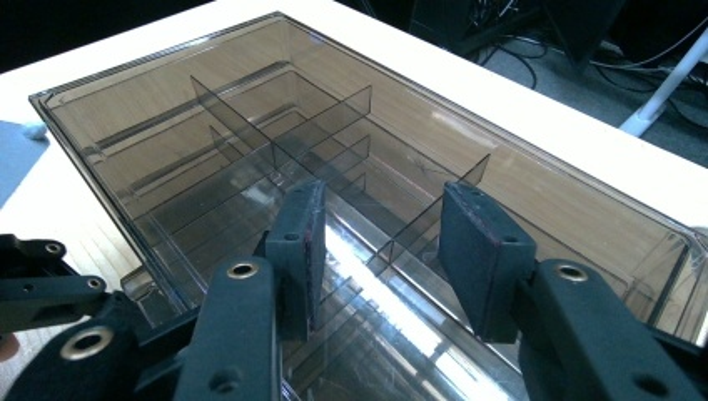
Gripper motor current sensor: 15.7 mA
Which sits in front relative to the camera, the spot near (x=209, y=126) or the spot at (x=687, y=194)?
the spot near (x=209, y=126)

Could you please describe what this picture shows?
The picture shows a dark two-fingered gripper over a clear, smoky-tinted plastic container with dividers, resting on a light-coloured table.

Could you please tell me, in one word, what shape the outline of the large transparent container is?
Rectangular

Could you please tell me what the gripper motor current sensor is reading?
The gripper motor current sensor is reading 15.7 mA.

